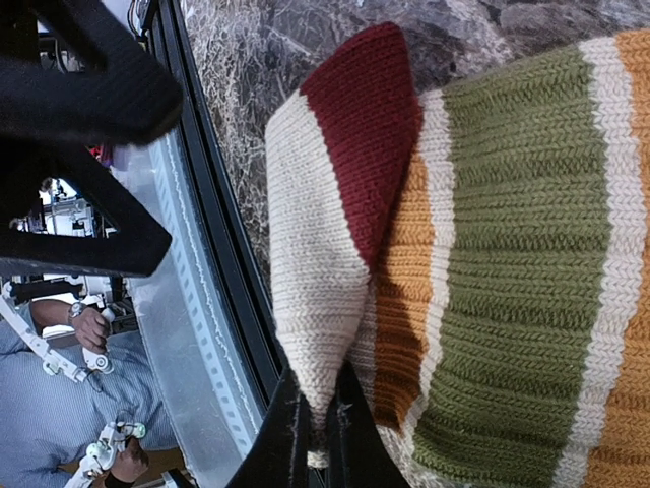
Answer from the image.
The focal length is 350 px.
Measure how far point (211,381) and point (294,127) are from each other. Measure in cm.

21.3 cm

How far does point (401,246) lie from the point of view of this shot, in cm?

7.4 cm

Estimate how far from the lens point (37,421) is. Measure in cm.

71.4 cm

Is point (211,381) in front of point (334,221), as seen from the camera?

no

Point (193,134) vs point (294,127): is the first one farther from the camera?

yes

Range to point (279,54), in cm?

11.7 cm

Checking: how far is point (37,421) from point (334,221), in cm?

117.4 cm

